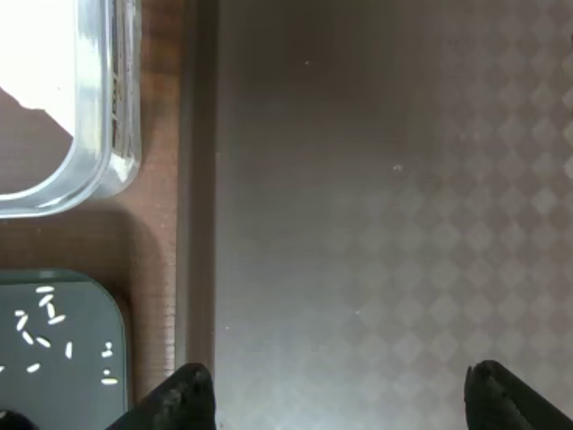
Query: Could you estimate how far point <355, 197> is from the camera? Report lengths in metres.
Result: 0.237 metres
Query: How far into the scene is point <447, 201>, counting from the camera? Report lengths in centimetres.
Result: 24.0 centimetres
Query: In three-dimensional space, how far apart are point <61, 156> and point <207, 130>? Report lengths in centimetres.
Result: 6.4 centimetres
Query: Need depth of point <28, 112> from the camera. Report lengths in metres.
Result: 0.231 metres
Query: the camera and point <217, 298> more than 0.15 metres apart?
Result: yes
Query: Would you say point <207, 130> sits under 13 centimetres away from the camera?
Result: no
